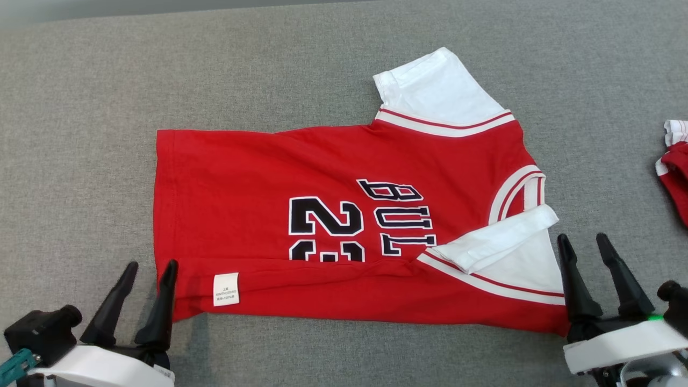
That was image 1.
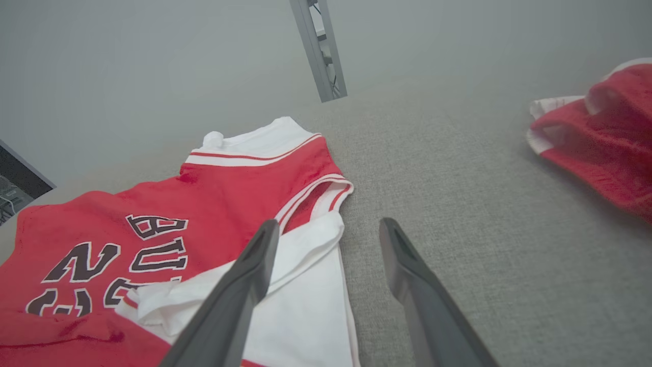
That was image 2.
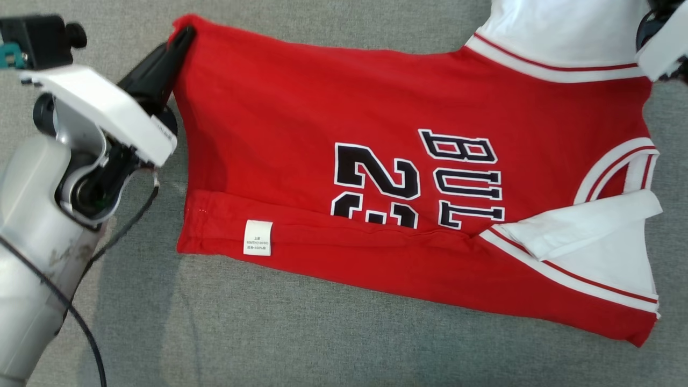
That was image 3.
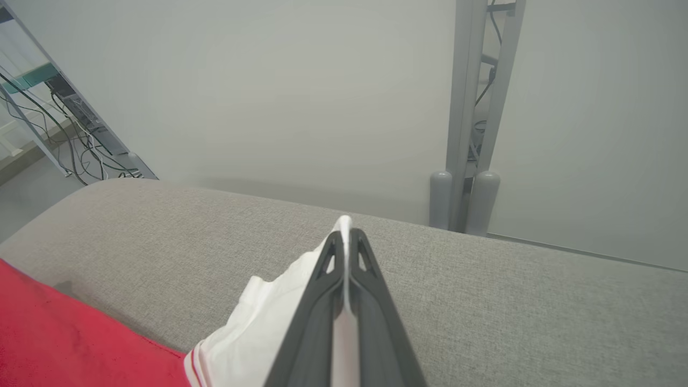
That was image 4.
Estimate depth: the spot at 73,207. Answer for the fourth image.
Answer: 42.7 cm
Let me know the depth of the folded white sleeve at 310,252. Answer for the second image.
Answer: 14.5 cm
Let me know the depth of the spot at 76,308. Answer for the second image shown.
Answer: 18.5 cm
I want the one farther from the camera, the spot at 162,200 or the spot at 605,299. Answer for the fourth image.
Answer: The spot at 162,200
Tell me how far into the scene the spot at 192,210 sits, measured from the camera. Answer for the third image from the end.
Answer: 22.8 cm
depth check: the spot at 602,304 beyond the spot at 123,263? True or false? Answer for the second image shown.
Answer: False
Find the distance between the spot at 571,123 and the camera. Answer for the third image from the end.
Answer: 14.7 cm
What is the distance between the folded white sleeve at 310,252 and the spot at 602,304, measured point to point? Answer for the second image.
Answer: 14.0 cm
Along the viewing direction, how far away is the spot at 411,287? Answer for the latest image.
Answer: 20.9 cm
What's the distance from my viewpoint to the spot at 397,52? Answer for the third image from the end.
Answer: 58.5 cm
